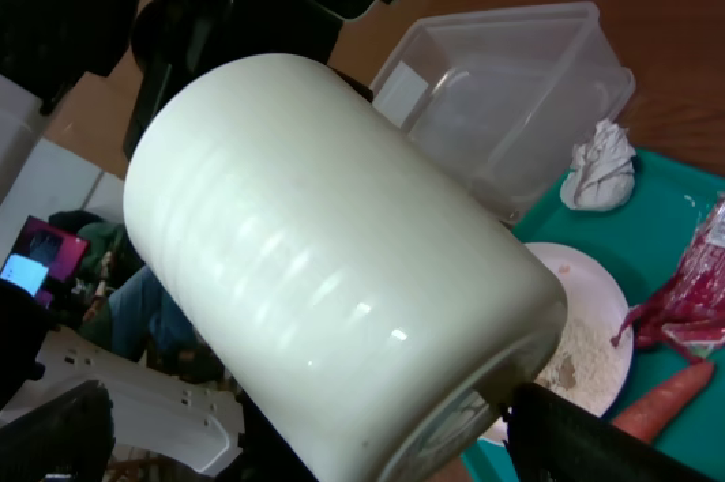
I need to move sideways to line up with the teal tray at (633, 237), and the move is 272 mm right.
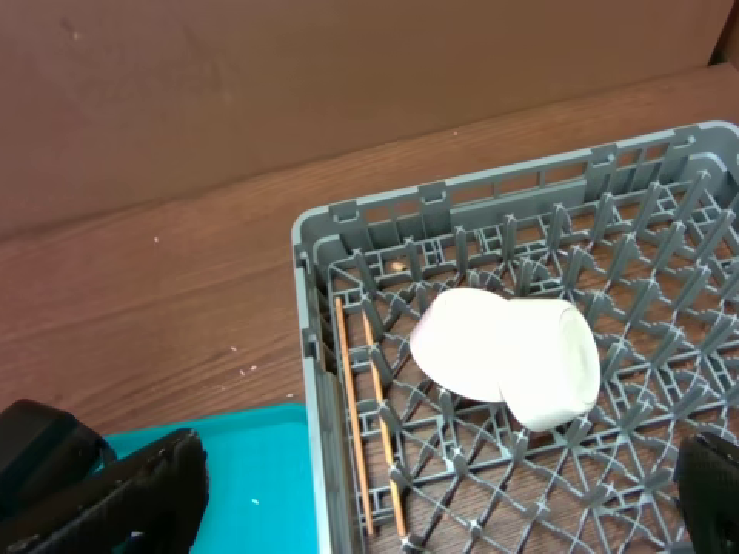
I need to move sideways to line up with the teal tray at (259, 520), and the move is 171 mm left.
